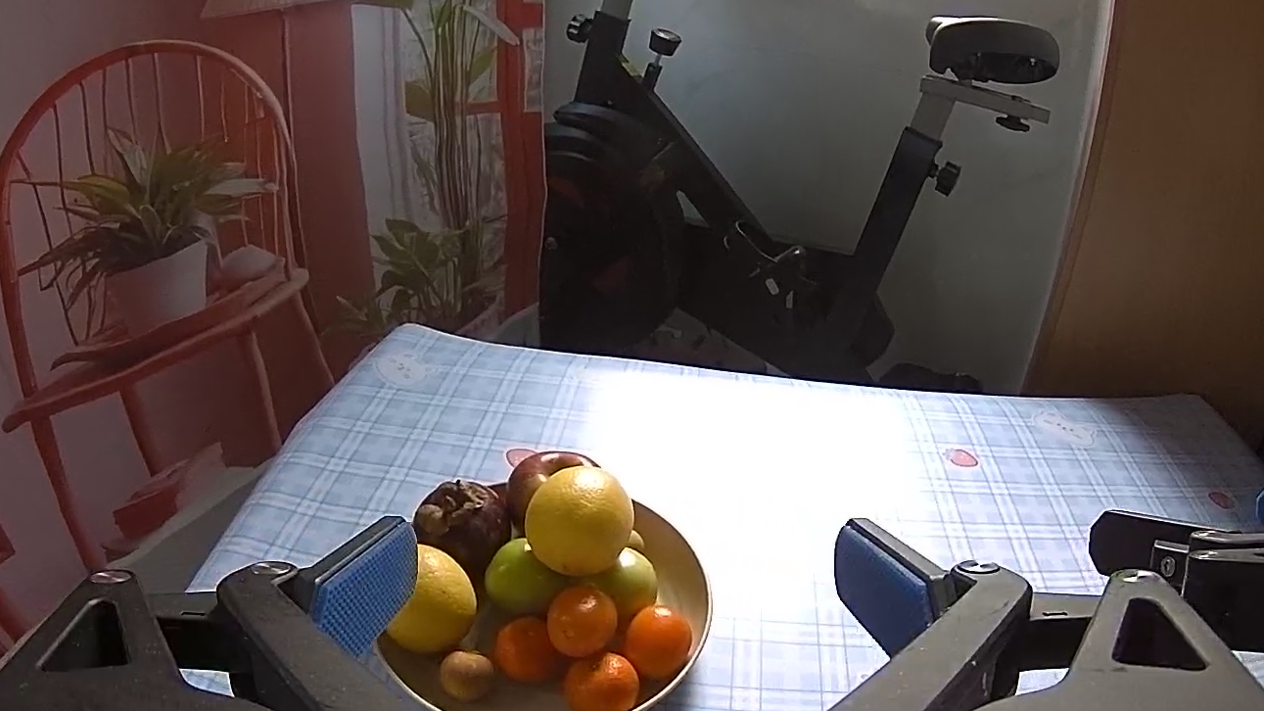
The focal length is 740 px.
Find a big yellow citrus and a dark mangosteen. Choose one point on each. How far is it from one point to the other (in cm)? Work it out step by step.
Big yellow citrus: at (580, 519), depth: about 35.4 cm
Dark mangosteen: at (467, 519), depth: about 38.8 cm
Gap across the image: about 6.4 cm
Depth gap = 38.8 - 35.4 = 3.4 cm
Straight-line distance = sqrt(gap across the image^2 + depth gap^2) = sqrt(6.4^2 + 3.4^2) = 7.2 cm
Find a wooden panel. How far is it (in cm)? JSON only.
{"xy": [1226, 83], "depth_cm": 48.8}
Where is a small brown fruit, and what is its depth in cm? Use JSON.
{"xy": [467, 676], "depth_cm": 32.9}
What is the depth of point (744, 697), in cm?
34.8
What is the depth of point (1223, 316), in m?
0.57
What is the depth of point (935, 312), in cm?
127.2
